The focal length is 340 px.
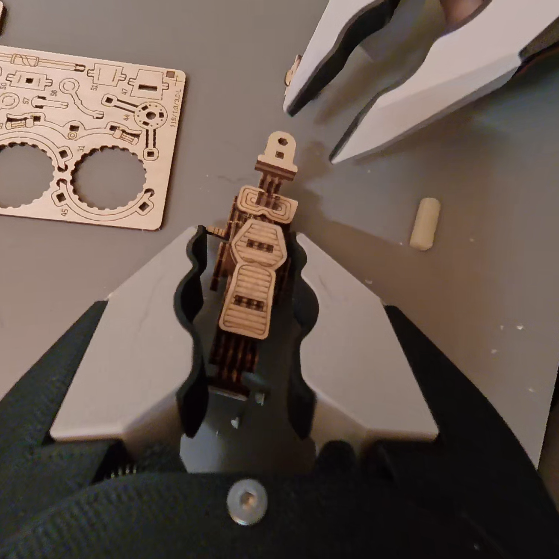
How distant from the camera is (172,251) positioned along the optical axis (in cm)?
11.3

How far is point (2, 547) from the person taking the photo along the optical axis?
4.7 centimetres

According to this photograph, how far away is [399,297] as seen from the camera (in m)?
0.17

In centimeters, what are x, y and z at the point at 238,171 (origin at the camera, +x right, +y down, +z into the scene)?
(-2.1, -5.4, 16.9)

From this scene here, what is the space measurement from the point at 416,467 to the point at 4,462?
0.07m

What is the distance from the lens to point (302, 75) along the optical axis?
0.13 meters

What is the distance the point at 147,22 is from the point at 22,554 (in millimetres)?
228

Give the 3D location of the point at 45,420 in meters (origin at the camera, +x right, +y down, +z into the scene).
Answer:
(-0.044, 0.026, 0.062)

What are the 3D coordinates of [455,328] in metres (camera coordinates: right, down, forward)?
(0.081, 0.022, 0.169)

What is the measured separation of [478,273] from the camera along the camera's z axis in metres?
0.18

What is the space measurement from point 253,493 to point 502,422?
0.161ft

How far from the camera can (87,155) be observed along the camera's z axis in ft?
0.51

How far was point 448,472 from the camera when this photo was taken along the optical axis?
6.1cm

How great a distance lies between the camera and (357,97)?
0.19 meters

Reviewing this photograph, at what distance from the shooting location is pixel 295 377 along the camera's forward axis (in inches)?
3.06
